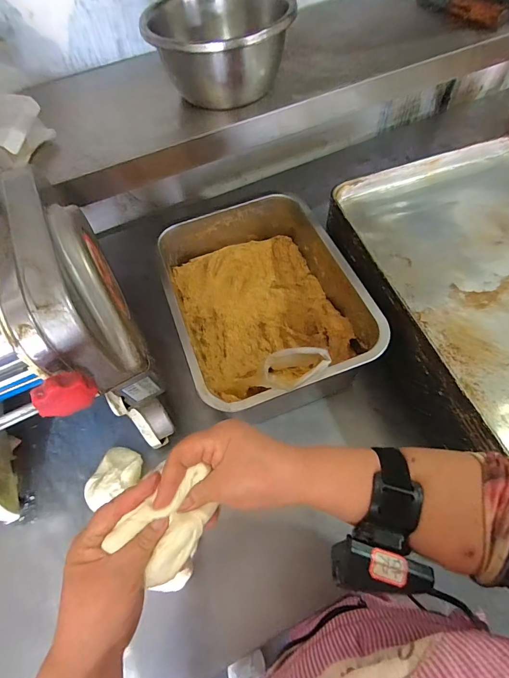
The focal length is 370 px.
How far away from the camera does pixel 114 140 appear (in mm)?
503

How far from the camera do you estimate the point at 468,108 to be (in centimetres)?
105.0

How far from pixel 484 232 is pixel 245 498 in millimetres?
563

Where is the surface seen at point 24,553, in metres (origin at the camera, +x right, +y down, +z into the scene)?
(-0.317, 0.297, 0.513)

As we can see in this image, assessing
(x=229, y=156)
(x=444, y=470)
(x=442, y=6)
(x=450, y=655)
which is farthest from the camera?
(x=229, y=156)

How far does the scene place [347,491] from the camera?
0.921 feet

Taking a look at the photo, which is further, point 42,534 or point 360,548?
point 42,534

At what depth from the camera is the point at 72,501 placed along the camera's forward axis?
21.61 inches

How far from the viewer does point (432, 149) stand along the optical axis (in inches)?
38.09

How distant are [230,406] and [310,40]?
57.0cm

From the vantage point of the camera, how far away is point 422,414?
53.7cm

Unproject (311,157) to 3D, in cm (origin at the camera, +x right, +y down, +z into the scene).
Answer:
(14.3, -45.6, 93.2)

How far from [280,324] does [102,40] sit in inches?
21.17

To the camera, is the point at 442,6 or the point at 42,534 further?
the point at 442,6

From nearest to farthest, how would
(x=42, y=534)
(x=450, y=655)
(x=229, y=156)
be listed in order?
1. (x=450, y=655)
2. (x=42, y=534)
3. (x=229, y=156)

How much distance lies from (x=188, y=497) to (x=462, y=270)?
497mm

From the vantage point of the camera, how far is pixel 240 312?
63.4 centimetres

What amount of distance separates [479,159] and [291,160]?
1.381 feet

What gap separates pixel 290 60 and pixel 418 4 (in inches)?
11.12

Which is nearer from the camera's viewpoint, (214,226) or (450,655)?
(450,655)

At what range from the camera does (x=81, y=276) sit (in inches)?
12.74

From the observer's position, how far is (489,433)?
412mm

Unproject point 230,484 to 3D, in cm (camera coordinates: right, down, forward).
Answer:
(-1.8, 11.3, 28.8)
